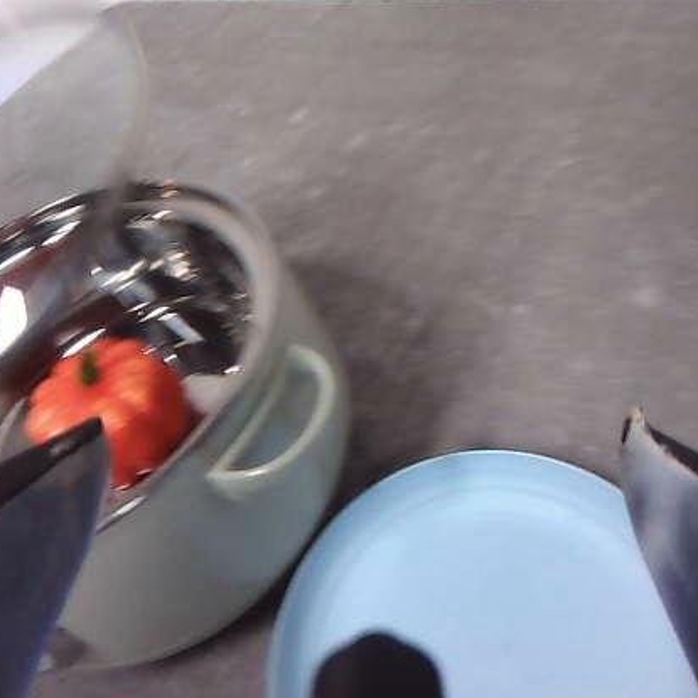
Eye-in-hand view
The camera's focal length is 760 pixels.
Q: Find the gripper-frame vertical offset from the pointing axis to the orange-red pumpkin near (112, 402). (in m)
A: Down: 0.116 metres.
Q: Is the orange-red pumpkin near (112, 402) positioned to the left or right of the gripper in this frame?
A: Left.
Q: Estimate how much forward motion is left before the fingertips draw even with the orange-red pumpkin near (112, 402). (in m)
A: Approx. 0.217 metres.
